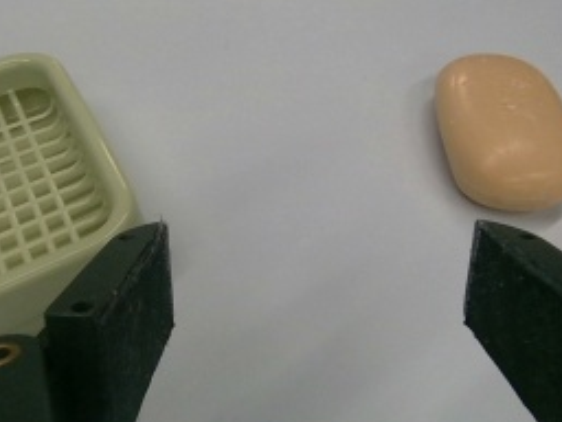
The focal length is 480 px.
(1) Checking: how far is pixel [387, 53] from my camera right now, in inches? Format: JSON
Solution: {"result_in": 10.7}
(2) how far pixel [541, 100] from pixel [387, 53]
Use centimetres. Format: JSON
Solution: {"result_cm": 9.0}
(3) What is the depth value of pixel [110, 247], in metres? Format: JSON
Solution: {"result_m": 0.089}
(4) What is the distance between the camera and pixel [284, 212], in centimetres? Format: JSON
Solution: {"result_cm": 20.2}
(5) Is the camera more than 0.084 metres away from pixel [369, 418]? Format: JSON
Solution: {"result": true}
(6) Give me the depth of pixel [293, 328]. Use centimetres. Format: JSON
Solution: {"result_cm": 17.1}
